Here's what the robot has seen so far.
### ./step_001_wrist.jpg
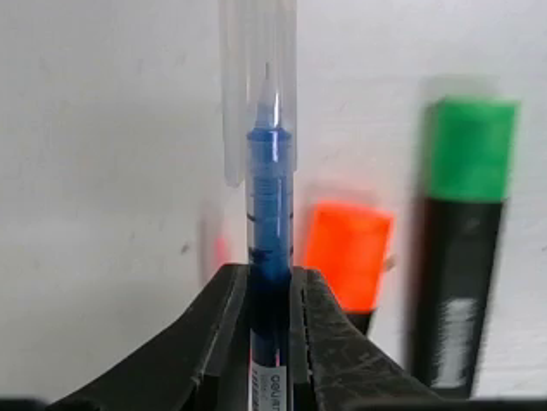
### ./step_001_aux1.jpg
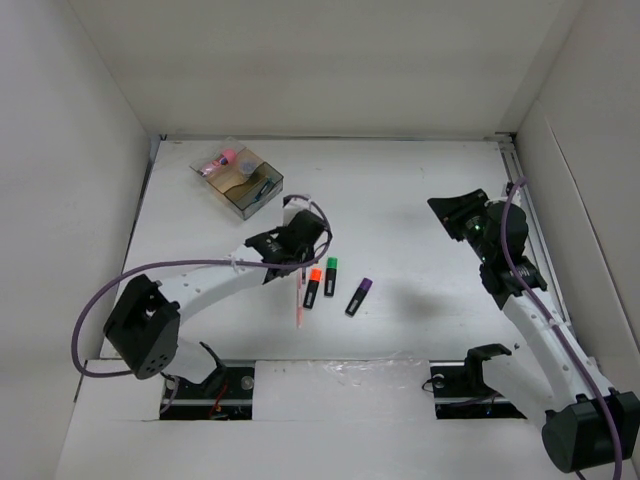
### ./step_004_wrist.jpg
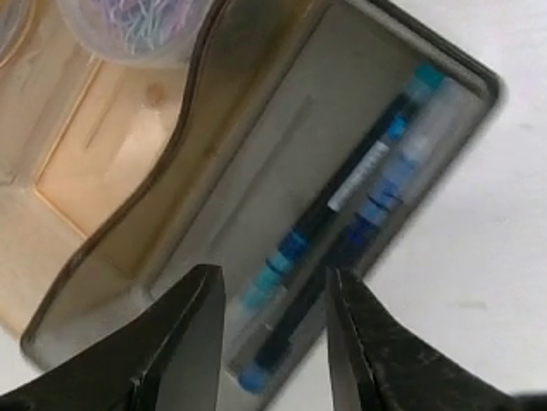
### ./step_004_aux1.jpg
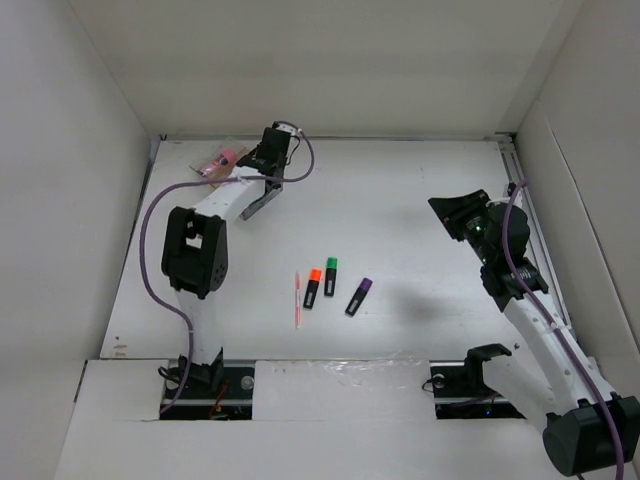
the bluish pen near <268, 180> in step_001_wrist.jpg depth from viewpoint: 13.6 cm
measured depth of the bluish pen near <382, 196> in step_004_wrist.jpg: 23.7 cm
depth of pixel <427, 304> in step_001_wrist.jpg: 22.8 cm
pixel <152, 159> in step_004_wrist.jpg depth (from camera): 28.1 cm
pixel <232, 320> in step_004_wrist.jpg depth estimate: 26.7 cm
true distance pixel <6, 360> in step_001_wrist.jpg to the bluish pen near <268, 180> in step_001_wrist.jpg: 14.5 cm
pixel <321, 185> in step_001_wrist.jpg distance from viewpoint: 23.0 cm
